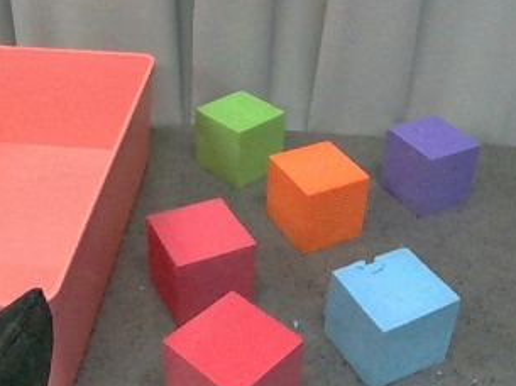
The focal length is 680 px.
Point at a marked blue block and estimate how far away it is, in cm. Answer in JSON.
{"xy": [389, 317], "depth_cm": 41.6}
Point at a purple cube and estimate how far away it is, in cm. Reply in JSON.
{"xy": [430, 158], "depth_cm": 57.4}
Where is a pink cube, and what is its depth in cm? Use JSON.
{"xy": [230, 364], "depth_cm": 37.7}
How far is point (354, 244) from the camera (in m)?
0.570
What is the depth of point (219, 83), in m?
0.692
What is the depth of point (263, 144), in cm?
62.6
